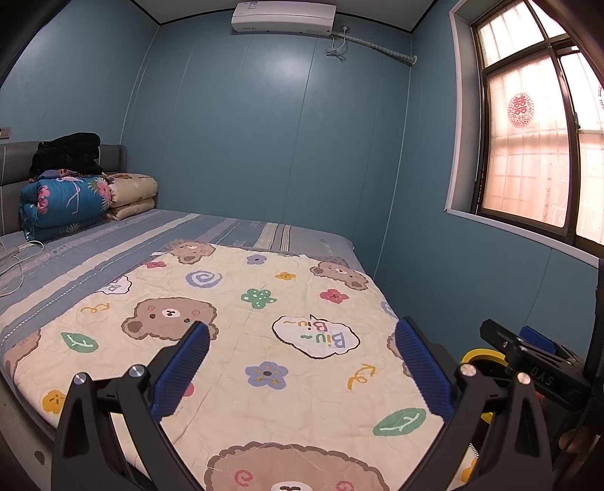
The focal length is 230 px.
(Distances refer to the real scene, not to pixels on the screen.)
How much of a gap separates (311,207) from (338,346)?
4.825 ft

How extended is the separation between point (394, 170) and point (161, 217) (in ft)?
6.156

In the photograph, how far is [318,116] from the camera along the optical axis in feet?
5.262

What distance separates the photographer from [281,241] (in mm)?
1365

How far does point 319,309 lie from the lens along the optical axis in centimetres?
61.4

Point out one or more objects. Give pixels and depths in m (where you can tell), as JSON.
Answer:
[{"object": "window", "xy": [536, 151]}, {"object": "white cable", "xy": [19, 257]}, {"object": "cream bear-print quilt", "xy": [264, 340], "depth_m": 0.471}]

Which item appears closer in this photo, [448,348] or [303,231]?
[448,348]

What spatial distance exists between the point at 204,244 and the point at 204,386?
705 mm

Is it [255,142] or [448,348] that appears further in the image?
[255,142]

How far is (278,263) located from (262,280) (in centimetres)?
14.2

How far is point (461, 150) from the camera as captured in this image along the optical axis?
891mm

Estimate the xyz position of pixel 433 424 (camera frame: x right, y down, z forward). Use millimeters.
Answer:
(218, 278, 261)

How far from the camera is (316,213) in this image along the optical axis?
183.8 cm

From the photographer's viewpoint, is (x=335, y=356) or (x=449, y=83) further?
(x=449, y=83)

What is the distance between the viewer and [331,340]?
493 millimetres

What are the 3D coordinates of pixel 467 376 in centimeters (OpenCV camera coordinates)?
(6.3, 4.5, 6.2)

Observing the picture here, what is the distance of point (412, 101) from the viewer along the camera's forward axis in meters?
1.423

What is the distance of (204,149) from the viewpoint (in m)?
1.702
